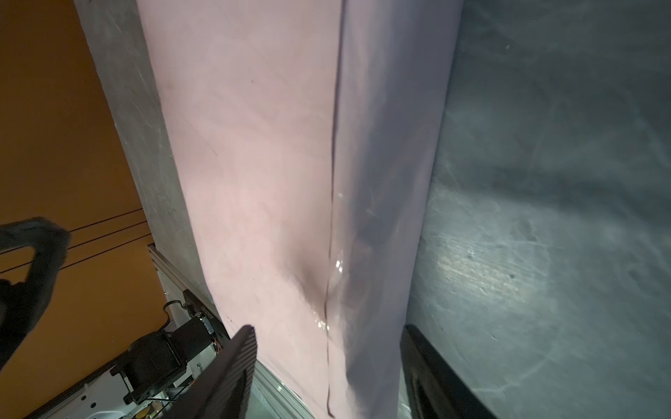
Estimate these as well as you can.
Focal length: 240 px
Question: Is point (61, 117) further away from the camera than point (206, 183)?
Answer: Yes.

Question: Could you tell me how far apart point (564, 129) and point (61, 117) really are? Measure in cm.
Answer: 71.6

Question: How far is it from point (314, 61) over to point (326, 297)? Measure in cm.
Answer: 7.4

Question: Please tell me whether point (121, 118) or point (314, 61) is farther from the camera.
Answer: point (121, 118)

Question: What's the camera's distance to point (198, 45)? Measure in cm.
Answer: 9.0

